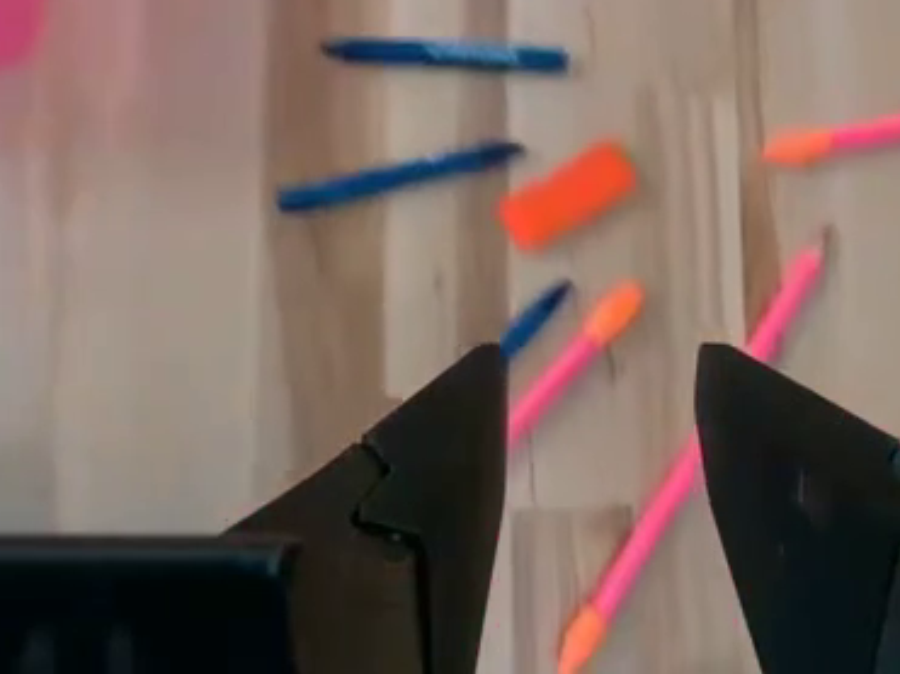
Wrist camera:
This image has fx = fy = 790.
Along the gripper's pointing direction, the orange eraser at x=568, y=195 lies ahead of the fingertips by 183 mm.
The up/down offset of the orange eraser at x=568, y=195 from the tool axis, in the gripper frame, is 25 mm down.
